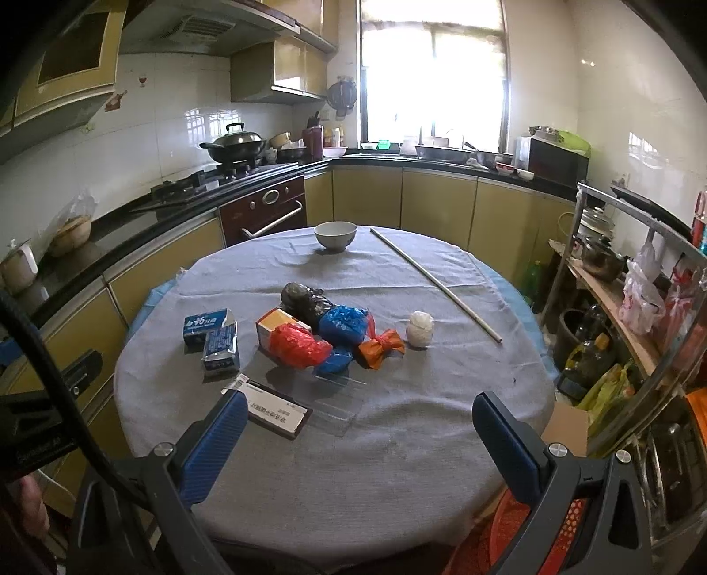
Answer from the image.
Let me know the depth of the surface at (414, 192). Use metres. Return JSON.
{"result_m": 1.424}
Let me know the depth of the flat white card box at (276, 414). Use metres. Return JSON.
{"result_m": 0.307}
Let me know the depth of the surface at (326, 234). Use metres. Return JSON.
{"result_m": 0.662}
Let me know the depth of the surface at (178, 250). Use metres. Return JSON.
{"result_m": 0.618}
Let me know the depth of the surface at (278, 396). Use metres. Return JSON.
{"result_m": 0.329}
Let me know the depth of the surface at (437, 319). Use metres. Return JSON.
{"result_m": 0.476}
